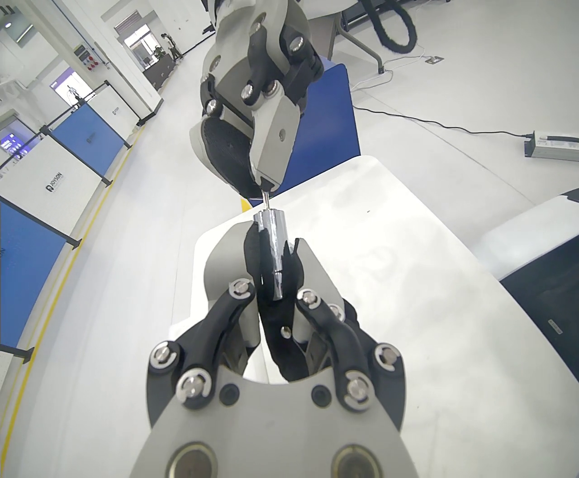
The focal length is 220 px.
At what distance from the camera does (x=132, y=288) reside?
173.2 centimetres

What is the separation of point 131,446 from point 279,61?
5.331 ft

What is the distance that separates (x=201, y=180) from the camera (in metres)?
2.252

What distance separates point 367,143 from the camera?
1.575 metres

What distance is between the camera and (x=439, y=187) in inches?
44.59

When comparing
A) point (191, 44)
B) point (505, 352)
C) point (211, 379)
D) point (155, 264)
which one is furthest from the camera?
point (191, 44)

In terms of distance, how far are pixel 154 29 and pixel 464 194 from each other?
317.43 inches

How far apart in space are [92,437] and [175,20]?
8352 millimetres

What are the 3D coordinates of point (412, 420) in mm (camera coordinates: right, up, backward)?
(182, -237, -273)

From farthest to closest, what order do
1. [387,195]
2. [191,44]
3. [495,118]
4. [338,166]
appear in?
[191,44]
[495,118]
[338,166]
[387,195]

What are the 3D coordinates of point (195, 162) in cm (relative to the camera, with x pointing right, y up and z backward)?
(-98.2, 97.3, -257.6)

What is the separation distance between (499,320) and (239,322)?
15.83 inches

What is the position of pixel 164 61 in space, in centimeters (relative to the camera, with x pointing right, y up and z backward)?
(-314.6, 509.5, -575.1)

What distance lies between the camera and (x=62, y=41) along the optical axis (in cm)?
365.1

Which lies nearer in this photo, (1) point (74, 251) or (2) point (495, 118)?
(2) point (495, 118)

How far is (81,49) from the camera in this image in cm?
391.9

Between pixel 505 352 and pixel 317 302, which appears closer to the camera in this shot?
pixel 317 302

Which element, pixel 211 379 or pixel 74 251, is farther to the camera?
pixel 74 251

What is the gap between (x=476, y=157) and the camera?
1.130 m

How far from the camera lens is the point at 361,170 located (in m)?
0.574

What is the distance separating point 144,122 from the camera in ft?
17.044

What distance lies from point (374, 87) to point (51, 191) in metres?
4.071

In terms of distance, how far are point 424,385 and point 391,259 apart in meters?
0.208
